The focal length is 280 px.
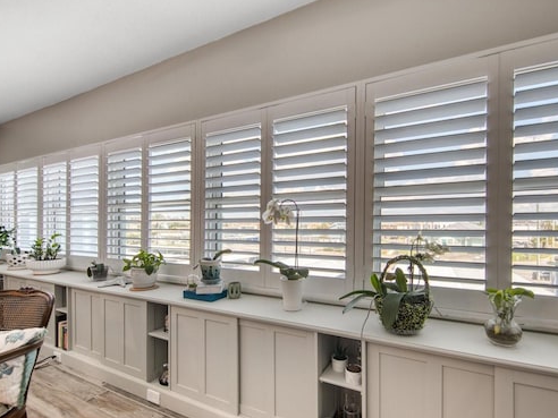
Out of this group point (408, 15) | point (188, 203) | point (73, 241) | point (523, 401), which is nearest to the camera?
point (523, 401)

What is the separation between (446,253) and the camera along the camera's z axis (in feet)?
4.58

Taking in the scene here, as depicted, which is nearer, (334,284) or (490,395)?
(490,395)

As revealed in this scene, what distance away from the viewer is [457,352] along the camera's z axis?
1103 mm

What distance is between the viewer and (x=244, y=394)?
1.73m

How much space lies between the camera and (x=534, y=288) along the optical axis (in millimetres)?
1267

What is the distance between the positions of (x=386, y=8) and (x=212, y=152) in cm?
156

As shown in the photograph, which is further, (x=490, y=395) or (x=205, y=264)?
(x=205, y=264)

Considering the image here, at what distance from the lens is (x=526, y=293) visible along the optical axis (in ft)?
3.74

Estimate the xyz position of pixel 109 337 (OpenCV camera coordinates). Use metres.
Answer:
(-1.39, 1.07, 2.42)

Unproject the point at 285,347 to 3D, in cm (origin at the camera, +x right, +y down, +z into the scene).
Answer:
(4, 78, 157)

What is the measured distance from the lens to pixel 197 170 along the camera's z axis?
2.46m

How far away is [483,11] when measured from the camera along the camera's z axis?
4.86ft

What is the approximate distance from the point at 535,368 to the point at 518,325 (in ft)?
0.74

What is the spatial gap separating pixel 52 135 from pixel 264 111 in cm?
335

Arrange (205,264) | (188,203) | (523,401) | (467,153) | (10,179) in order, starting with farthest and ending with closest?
1. (10,179)
2. (188,203)
3. (205,264)
4. (467,153)
5. (523,401)

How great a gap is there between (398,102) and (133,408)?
2.74 metres

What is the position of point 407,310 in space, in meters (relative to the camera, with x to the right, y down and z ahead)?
(0.60, 0.47, 1.26)

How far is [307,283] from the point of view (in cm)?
188

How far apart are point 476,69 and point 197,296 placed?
85.9 inches

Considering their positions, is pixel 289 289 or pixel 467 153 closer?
pixel 467 153

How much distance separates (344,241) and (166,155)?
1827mm

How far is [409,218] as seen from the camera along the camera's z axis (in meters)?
1.56
